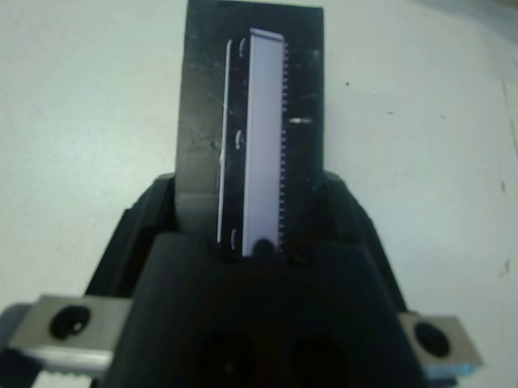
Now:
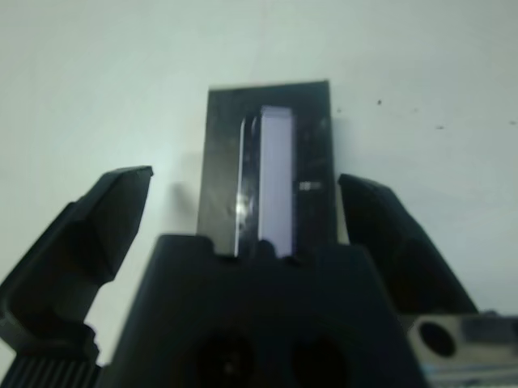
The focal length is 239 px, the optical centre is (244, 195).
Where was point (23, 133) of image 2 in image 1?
out of view
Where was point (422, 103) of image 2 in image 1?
[380, 91]
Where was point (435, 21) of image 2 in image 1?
[396, 23]
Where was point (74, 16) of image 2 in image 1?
out of view
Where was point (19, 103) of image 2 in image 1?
out of view
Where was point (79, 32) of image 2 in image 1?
out of view
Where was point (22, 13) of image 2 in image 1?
out of view
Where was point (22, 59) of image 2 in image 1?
out of view
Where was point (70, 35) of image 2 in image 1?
out of view
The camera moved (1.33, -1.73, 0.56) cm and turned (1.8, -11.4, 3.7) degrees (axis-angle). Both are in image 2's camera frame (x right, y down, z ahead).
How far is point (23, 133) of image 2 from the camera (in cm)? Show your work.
Match in image 1: out of view, so can't triangulate
Estimated depth: about 16.2 cm
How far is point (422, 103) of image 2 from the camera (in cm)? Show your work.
Match in image 1: (380, 91)
Lens distortion: small
Without the rotation = (380, 91) rotated by (-1.8, 11.4, -3.7) degrees = (441, 74)
Shift in y = 74 - 103 = -29 px
Pixels from centre = 74 - 195 = -121 px
Depth = (focal length * move down - pixels from centre * move ahead) / shift = (239 * (-1.73) - (-121) * 0.56) / (-29) = (-413.47 - (-67.76)) / (-29) = -345.71 / (-29) = 11.9 cm
